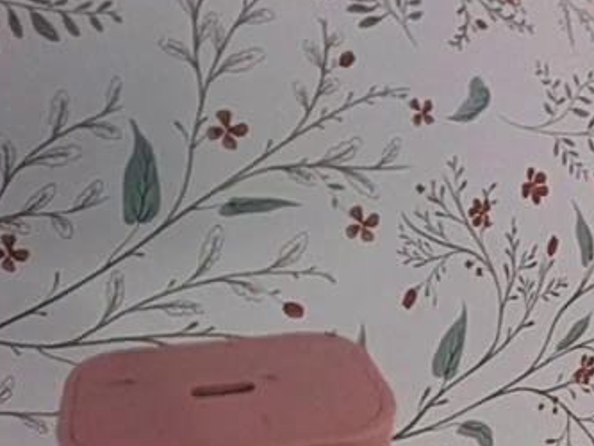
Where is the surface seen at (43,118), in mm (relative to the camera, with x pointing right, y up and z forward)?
(-85, 35, 190)

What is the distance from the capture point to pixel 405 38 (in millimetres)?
244

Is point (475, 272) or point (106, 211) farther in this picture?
point (475, 272)

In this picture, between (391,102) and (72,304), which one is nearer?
(72,304)

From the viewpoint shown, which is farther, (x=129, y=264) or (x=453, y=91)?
(x=453, y=91)

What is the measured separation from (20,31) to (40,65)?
0.015 meters

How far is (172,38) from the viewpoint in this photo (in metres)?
0.208

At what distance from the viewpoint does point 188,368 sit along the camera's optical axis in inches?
3.15

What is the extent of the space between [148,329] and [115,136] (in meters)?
0.067

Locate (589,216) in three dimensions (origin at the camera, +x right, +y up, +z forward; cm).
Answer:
(14.6, 0.2, 28.0)

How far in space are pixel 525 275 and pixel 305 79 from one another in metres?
0.131

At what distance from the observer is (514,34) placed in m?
0.268

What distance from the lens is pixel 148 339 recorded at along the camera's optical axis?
0.656ft

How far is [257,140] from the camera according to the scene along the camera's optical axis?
0.715 ft

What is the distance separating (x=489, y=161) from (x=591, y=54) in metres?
0.100

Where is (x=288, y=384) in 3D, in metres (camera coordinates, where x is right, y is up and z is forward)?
(-0.001, -0.021, 0.077)

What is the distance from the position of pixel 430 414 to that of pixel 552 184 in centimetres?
12.0

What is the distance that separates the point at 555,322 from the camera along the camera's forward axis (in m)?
0.268

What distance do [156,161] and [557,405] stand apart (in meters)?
0.216

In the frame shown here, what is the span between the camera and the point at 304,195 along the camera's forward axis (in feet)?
0.733

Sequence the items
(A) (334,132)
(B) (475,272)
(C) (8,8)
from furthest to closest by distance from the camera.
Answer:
(B) (475,272) > (A) (334,132) > (C) (8,8)

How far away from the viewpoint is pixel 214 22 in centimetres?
21.4

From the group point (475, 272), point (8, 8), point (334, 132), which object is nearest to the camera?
point (8, 8)
